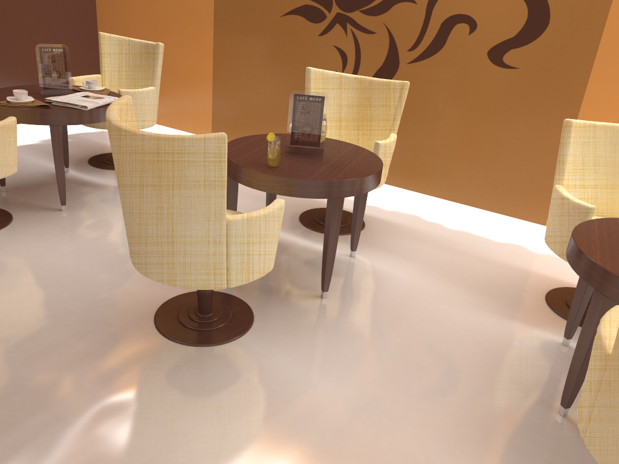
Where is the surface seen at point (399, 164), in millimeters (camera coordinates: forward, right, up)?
(4316, 728, 543)

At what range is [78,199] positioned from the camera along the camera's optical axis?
3797mm

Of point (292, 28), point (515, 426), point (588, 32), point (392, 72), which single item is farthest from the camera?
point (292, 28)

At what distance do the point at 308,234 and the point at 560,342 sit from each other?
165cm

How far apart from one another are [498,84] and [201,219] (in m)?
2.65

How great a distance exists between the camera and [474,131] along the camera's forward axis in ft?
12.9

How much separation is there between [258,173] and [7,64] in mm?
3527

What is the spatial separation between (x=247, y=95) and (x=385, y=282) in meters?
2.52

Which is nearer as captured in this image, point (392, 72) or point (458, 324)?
point (458, 324)

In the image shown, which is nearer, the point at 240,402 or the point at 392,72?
the point at 240,402

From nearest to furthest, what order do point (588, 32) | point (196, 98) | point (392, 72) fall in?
point (588, 32)
point (392, 72)
point (196, 98)

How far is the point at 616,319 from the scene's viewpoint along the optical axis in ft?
5.36

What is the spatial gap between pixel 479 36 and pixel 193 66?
2639 millimetres

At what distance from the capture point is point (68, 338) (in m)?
2.37

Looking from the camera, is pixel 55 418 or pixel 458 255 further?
pixel 458 255

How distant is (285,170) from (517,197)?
209 cm

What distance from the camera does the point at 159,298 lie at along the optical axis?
273cm

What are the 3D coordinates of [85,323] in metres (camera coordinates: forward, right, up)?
(2.48, -1.04, -0.42)

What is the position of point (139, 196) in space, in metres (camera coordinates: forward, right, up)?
(2.03, -0.65, 0.14)

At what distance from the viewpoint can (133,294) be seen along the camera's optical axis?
2744mm

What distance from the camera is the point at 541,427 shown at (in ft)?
7.01

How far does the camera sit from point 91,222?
3473 millimetres

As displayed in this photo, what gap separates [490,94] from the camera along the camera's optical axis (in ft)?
12.5
